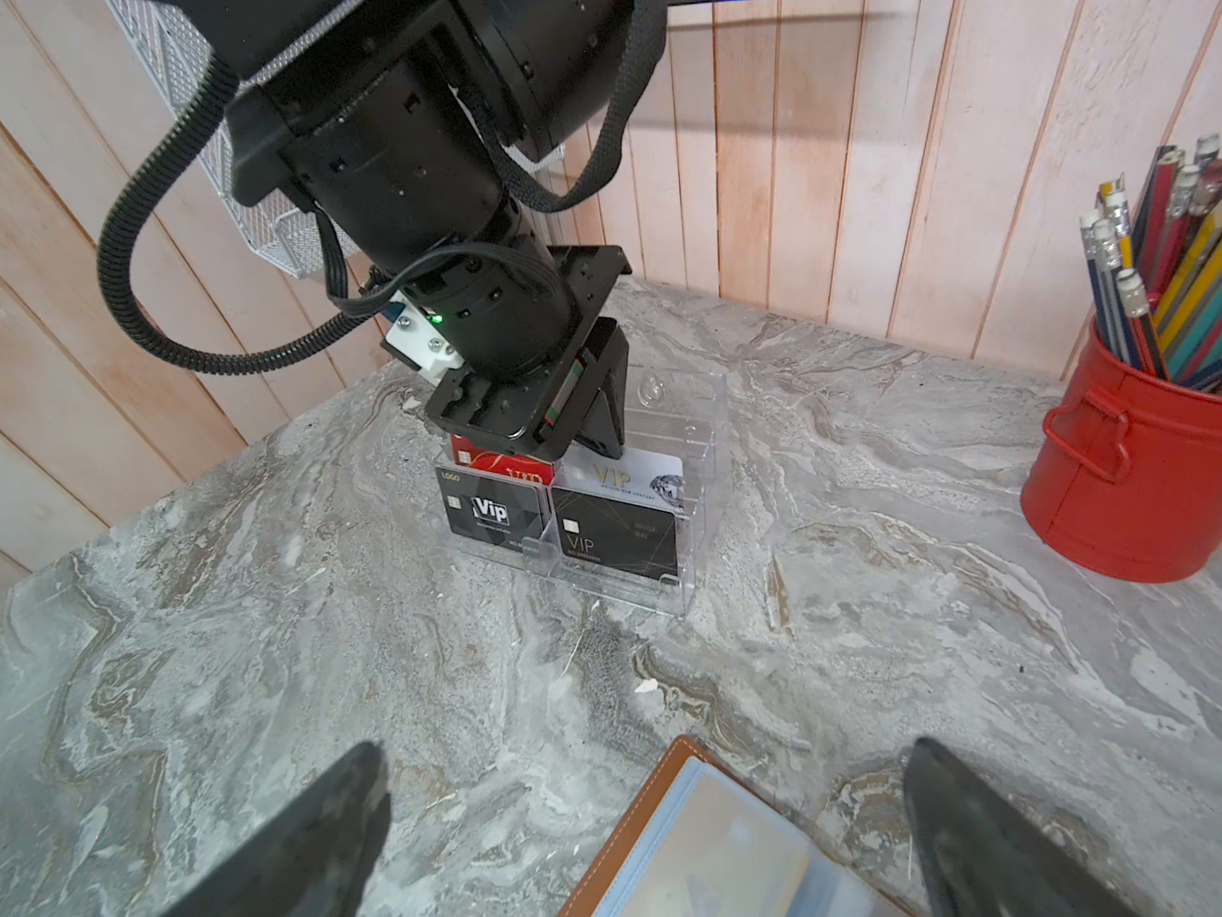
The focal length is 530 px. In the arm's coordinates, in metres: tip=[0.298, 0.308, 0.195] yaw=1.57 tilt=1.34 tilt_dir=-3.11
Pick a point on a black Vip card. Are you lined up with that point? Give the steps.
Black Vip card: at (612, 533)
Spot straight below the gripper: below the picture
Gap right in the picture ≈ -0.039 m
Gap up in the picture ≈ 0.195 m
Picture right, in the arm's axes = (cos(yaw), sin(yaw)) = (cos(1.57), sin(1.57)) = (0.001, 1.000)
Picture up, in the arm's axes = (-sin(yaw), cos(yaw)) = (-1.000, 0.001)
Move = gap right × picture right + gap up × picture up = -0.039 × (0.001, 1.000) + 0.195 × (-1.000, 0.001) = (-0.195, -0.039) m
Goal = tip + move = (0.298, 0.308) + (-0.195, -0.039) = (0.103, 0.269) m
Distance to move = √((-0.195)² + (-0.039)²) = 0.199 m
Lined up (within 0.02 m)? 0.199 ≥ 0.02, so no
